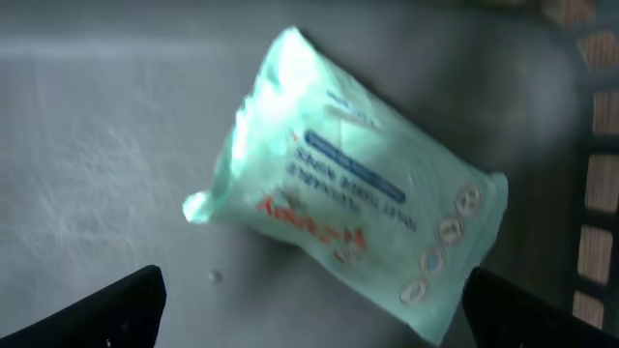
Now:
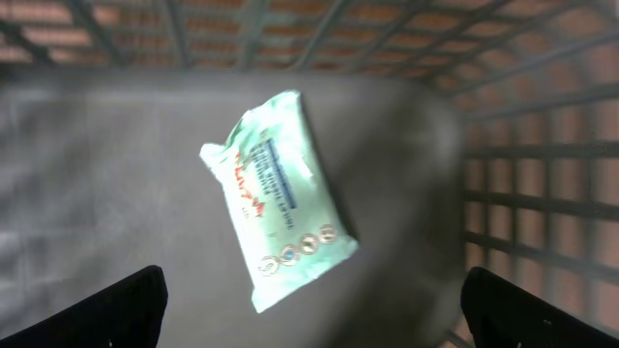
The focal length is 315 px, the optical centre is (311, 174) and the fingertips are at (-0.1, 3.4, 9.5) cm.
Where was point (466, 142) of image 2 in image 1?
[587, 123]
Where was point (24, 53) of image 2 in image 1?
out of view
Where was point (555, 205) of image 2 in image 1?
out of view
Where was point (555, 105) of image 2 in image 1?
out of view
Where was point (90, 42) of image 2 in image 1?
out of view
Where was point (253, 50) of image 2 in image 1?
out of view
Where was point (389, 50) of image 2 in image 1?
out of view
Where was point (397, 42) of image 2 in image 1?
out of view
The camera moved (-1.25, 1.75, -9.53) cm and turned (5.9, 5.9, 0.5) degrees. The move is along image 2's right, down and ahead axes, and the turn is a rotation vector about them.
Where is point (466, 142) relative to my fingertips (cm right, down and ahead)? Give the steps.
Match in image 1: (587, 123)
Lens distortion: small
With the camera's turn undone = (587, 123) rotated by (-5.9, -5.9, -0.5) degrees = (531, 156)
Disparity in x = 531 − 466 = 65 px
Pixels from centre = 531 − 311 = 220 px
Depth = (focal length × move right − pixels from centre × move ahead) / disparity = (315 × (-1.25) − 220 × (-9.53)) / 65 = (-393.75 − (-2096.6)) / 65 = 1702.85 / 65 = 26.2 cm
Right of the camera = (x − centre x) × depth / focal length = (466 − 311) × 26.2 / 315 = 12.9 cm
Down from the camera = (y − centre y) × depth / focal length = (142 − 174) × 26.2 / 315 = -2.7 cm
From the fingertips = (right, down, depth) − fingertips = (12.9, -2.7, 26.2) − (-0.1, 3.4, 9.5) = (13.0, -6.1, 16.7) cm
Between the fingers? no
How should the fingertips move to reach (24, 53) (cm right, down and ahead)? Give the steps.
Match in image 1: out of view, so can't triangulate
Estimated depth ≈ 16.4 cm
Right of the camera ≈ -15.1 cm
Down from the camera ≈ -6.4 cm
From the fingertips = (right, down, depth) − fingertips = (-15.1, -6.4, 16.4) − (-0.1, 3.4, 9.5) = (-15.0, -9.8, 6.9) cm
Between the fingers? no
